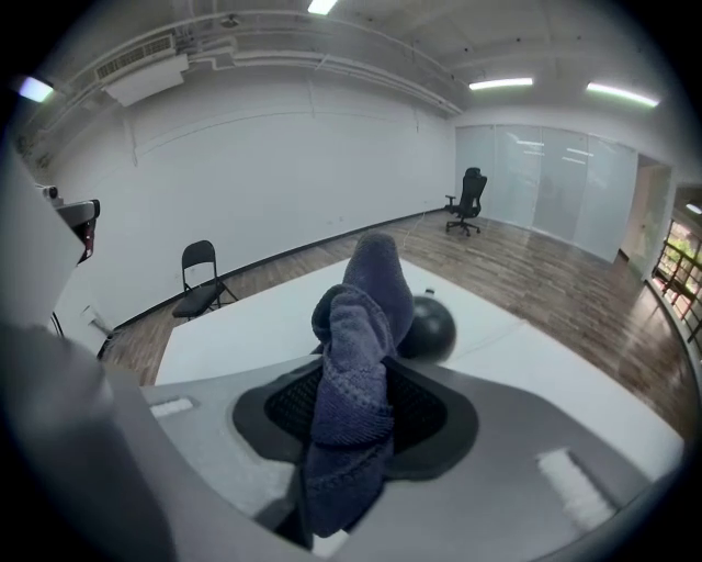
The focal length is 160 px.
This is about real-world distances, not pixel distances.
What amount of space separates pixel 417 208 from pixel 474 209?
1.413 meters

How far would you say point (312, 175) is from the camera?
216.1cm

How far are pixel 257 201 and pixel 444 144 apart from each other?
412.4 cm

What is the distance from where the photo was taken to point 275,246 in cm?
234.6

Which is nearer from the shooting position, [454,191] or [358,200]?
[358,200]

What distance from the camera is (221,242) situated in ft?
6.249

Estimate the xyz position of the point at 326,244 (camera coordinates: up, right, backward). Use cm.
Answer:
(55.1, -51.7, -271.7)

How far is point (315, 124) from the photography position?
72.10 inches

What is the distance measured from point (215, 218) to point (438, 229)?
135.41 inches

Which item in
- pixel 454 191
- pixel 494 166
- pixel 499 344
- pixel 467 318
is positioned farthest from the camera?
pixel 454 191

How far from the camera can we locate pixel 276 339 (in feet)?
0.779

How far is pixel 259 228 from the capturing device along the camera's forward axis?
2.122 m

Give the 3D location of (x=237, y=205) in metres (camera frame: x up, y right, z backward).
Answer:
(0.957, -1.605, -1.841)

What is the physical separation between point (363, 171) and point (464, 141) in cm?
278.4

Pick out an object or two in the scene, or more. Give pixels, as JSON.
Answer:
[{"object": "cloth", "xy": [357, 373]}]

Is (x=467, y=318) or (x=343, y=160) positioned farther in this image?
(x=343, y=160)

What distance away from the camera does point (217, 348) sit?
0.718ft

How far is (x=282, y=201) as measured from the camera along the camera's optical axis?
2.125 m
